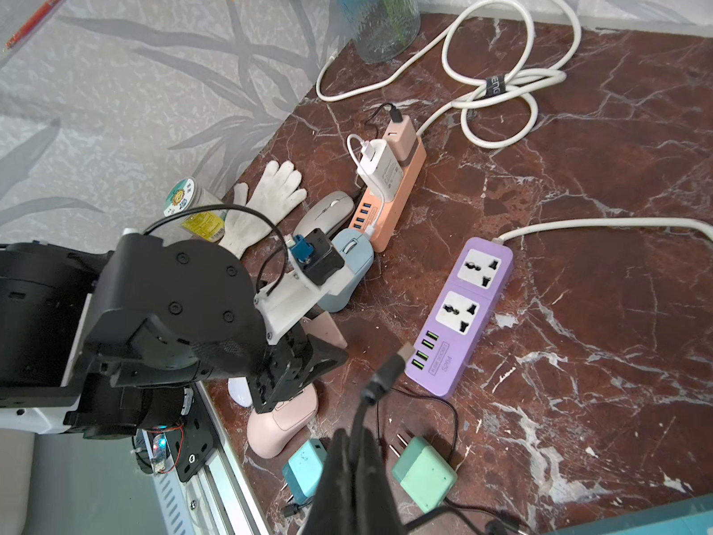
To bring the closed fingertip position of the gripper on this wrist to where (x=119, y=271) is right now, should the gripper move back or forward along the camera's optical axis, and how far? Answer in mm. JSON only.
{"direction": "forward", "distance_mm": 48}

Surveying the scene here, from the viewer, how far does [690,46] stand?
1.127 feet

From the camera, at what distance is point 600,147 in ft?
1.129

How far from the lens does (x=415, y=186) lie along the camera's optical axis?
0.430 metres

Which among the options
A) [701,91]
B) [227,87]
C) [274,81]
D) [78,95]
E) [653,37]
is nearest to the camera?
[701,91]

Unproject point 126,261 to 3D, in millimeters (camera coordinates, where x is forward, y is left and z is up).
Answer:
(146, 113, 3)

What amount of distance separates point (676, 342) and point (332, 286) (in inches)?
11.64

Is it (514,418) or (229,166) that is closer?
(514,418)

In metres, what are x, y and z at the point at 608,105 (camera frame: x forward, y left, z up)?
(0.358, -0.294, 0.176)

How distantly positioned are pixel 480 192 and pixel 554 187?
7.8 cm

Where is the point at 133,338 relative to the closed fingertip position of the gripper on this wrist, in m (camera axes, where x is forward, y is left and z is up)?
(0.069, 0.122, 0.015)

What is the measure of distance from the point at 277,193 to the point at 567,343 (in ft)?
1.522

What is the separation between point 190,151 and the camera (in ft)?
1.924

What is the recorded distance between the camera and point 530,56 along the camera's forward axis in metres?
0.428

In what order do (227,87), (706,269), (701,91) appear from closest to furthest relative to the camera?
(706,269) < (701,91) < (227,87)

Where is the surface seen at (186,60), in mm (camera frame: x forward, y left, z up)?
(514, 294, 332)

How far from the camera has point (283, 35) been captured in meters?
0.590

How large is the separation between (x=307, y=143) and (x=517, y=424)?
20.23 inches

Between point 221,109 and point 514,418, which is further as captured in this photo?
point 221,109

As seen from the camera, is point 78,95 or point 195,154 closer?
point 78,95

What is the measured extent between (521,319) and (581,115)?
0.810 ft

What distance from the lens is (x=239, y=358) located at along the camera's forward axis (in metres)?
0.225

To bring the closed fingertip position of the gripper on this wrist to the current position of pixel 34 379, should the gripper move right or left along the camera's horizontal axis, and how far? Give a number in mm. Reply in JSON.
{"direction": "left", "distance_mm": 171}

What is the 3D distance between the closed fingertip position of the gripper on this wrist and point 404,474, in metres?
0.231

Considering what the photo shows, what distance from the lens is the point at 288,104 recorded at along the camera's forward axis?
665mm

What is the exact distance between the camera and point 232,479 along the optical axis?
0.383 m

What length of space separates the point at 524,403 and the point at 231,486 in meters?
0.360
